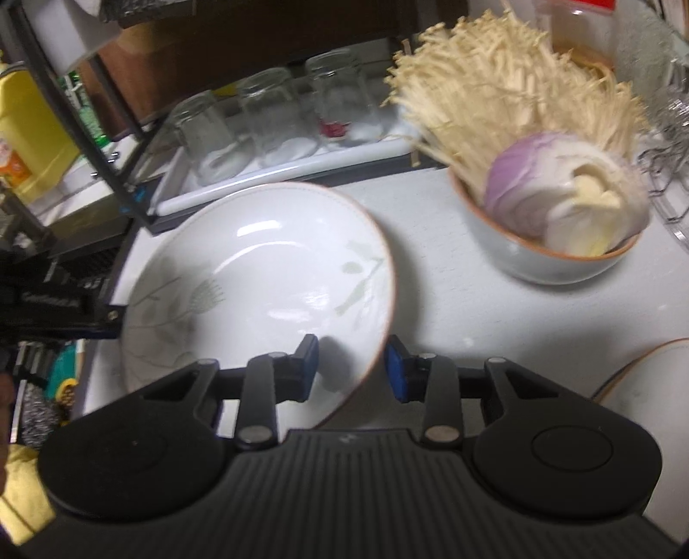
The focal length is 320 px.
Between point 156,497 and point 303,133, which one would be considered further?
point 303,133

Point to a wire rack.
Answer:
(672, 172)

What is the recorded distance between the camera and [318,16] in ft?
0.692

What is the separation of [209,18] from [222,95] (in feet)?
0.272

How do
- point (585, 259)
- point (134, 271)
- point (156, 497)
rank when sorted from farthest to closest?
point (134, 271), point (585, 259), point (156, 497)

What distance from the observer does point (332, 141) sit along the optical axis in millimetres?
274

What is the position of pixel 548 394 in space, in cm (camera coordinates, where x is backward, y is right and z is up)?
(-6.5, 5.1, -3.4)

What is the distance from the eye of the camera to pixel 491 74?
0.432 ft

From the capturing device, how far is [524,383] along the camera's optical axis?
7.2 cm

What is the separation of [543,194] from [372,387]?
5.03 inches

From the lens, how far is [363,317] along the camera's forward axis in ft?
0.558

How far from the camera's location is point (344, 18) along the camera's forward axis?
0.214 m

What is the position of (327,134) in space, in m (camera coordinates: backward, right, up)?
(-0.272, -0.020, 0.117)

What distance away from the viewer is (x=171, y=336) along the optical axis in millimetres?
197

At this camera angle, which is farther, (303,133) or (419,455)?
(303,133)

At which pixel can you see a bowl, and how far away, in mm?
[547,258], 119 mm

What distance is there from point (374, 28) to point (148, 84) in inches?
9.15

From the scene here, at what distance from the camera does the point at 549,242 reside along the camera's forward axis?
0.118 m

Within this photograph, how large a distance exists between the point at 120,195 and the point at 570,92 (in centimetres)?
36.1
